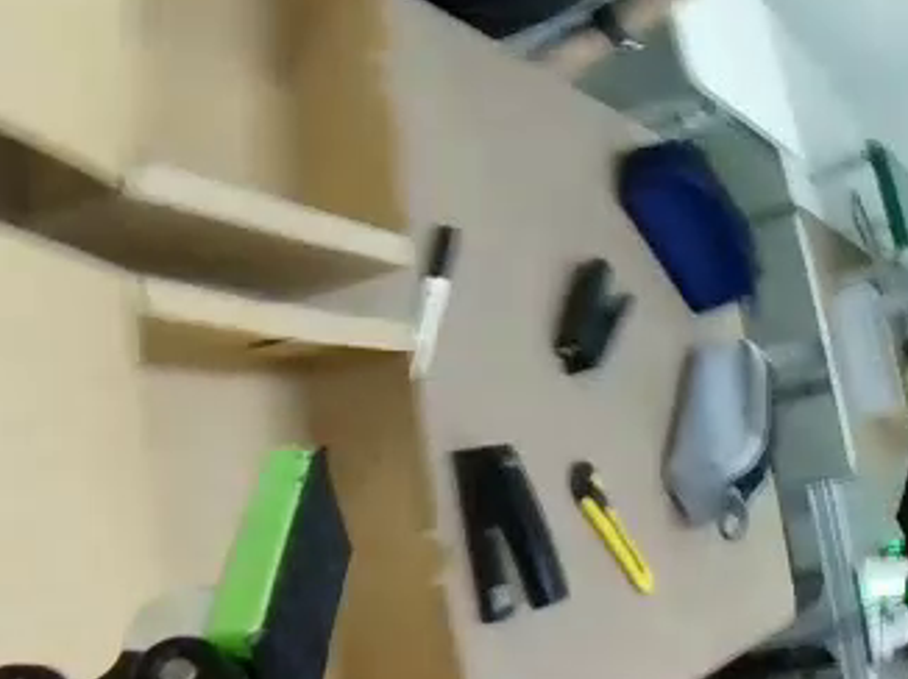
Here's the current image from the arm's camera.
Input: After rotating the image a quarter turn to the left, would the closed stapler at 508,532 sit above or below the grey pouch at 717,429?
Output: below
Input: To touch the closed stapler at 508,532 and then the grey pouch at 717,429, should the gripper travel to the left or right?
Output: right
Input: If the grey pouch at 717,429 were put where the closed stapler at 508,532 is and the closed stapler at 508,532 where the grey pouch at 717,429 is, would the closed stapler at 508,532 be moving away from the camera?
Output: yes
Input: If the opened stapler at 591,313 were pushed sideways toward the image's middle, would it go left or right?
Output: left
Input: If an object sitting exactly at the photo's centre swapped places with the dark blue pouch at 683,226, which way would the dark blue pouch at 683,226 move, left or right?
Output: left
